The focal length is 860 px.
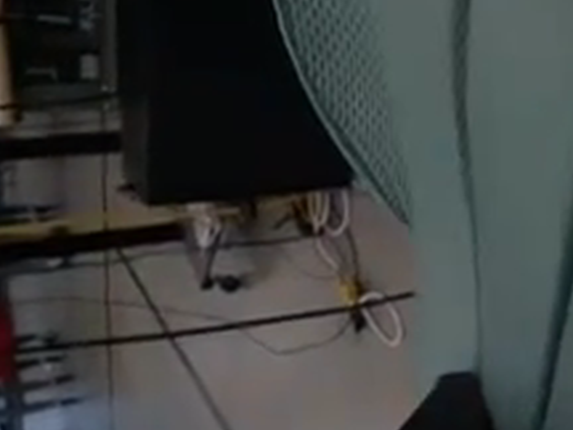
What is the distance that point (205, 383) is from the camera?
3380mm

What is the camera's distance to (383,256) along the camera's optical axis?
6.965 feet

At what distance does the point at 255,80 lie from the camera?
205.7 cm

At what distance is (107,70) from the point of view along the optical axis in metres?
2.07

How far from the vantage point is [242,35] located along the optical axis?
2.04 meters

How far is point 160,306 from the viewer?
3.50 meters

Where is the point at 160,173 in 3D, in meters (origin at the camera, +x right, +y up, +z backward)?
(-0.270, 0.088, -2.004)

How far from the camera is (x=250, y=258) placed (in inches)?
108.81

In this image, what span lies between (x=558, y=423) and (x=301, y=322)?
251.1cm

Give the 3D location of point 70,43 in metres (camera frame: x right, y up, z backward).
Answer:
(-0.550, 0.443, -2.413)

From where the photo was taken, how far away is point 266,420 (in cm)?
290.5

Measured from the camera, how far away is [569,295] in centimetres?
7.2

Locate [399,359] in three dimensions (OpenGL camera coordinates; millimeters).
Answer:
(282, -360, -2105)
